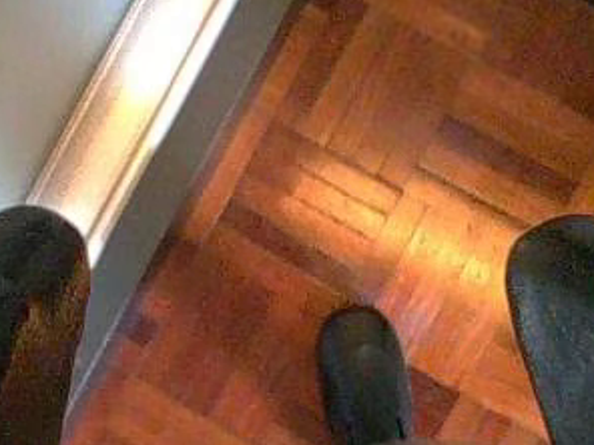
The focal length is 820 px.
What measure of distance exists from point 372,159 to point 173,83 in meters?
0.185

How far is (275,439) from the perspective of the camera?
0.664 metres

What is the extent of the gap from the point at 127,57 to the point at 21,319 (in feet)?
1.703

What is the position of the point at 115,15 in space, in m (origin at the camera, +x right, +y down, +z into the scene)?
(-0.119, -0.135, 0.525)

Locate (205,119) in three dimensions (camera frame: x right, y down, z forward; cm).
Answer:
(-6.8, -7.6, 59.8)

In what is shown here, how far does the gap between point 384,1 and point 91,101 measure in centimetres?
26.9

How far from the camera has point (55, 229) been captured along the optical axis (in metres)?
0.093

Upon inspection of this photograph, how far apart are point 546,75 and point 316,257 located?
24.0 centimetres

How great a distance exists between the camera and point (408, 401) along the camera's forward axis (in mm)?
633

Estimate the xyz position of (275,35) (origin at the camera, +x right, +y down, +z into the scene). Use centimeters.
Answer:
(-1.6, -14.2, 61.6)

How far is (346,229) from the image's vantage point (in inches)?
26.56

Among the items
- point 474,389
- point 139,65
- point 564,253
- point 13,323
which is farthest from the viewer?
point 474,389

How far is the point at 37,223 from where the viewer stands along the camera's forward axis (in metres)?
0.093

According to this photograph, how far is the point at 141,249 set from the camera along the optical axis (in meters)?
0.596

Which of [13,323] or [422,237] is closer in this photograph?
[13,323]

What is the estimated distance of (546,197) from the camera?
2.214 feet

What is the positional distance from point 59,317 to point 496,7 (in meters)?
0.654

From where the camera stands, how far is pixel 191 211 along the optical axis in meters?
0.674

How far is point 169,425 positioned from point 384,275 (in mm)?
213

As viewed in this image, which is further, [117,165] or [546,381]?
[117,165]

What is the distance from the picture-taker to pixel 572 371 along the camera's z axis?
8.9cm

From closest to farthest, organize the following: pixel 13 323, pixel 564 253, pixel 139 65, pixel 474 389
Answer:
pixel 13 323 < pixel 564 253 < pixel 139 65 < pixel 474 389
